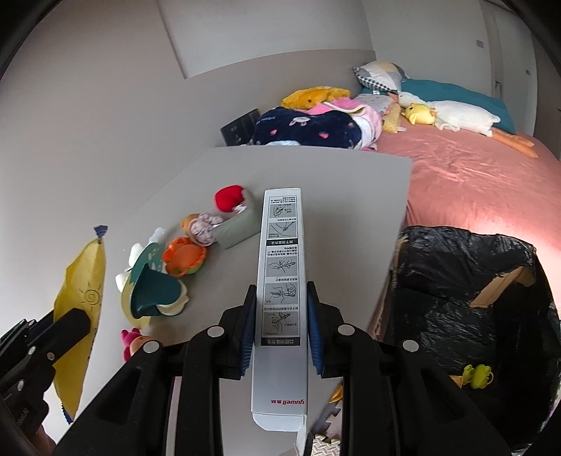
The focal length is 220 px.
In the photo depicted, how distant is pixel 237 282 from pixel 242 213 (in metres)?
0.07

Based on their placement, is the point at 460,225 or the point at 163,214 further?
the point at 460,225

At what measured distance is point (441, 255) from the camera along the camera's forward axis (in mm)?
301

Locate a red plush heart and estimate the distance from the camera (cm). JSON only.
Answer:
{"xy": [228, 198], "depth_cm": 29.4}

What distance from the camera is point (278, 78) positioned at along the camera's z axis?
654 mm

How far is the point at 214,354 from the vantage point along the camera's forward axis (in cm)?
6.7

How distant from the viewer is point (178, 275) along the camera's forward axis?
0.21m

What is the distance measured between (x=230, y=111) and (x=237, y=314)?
62.5 cm

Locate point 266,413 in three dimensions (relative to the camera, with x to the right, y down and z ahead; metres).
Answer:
(-0.007, 0.080, 0.072)

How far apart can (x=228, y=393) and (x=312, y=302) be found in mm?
122

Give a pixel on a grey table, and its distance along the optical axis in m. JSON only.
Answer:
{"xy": [343, 196], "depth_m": 0.265}

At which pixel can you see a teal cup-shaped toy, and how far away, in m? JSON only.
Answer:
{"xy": [154, 289], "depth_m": 0.176}

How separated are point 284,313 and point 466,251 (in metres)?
0.37

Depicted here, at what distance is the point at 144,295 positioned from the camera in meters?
0.17

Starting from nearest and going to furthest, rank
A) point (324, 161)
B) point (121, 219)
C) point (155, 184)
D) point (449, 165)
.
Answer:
point (324, 161)
point (121, 219)
point (155, 184)
point (449, 165)

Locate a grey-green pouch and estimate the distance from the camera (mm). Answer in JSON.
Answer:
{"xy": [241, 228], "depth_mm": 237}

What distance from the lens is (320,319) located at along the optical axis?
0.09 meters

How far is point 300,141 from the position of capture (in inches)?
19.04

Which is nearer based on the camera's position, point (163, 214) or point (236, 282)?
point (236, 282)

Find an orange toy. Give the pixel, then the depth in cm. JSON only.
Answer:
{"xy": [183, 259], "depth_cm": 22.4}

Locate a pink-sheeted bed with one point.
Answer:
(466, 182)

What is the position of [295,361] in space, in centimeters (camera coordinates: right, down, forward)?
(0.6, 5.7, 8.7)

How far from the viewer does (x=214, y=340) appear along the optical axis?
0.07m
